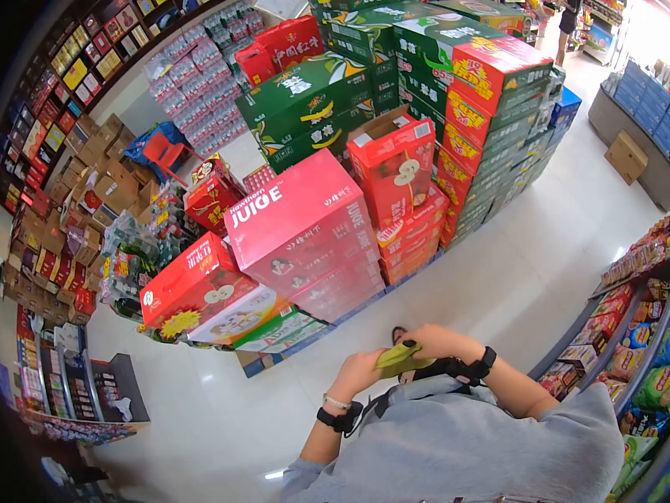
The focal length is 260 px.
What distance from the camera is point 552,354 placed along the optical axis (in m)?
1.00

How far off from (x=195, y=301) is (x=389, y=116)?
0.76 meters

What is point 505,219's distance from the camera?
4.460ft

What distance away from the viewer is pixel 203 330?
821 millimetres

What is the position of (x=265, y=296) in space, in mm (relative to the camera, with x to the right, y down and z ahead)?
(-228, 147, 816)

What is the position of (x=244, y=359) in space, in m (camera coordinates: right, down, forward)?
(-0.637, 0.739, 1.597)

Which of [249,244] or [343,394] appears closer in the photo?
[343,394]

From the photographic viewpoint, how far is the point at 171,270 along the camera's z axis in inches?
25.23

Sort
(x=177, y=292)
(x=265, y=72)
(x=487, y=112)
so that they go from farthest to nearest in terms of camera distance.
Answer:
(x=265, y=72) > (x=177, y=292) > (x=487, y=112)

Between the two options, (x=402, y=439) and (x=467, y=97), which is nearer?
(x=402, y=439)

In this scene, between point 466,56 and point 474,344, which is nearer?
point 474,344

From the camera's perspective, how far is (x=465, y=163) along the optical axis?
2.238 feet

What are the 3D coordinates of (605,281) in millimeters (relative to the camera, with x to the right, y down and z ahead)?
(1611, 216, 892)

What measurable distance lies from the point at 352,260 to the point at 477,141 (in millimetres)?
544

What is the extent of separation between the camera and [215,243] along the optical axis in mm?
632

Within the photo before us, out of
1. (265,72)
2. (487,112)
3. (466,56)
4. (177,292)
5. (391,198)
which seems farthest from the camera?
(265,72)

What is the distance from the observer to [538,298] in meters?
1.22

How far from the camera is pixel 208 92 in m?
2.16

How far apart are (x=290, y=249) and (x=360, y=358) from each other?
1.077 feet

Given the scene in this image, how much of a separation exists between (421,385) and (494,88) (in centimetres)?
67.1

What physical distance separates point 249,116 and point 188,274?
0.48 metres

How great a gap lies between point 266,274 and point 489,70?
0.75 m

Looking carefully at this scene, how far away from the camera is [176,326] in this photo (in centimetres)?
70.9
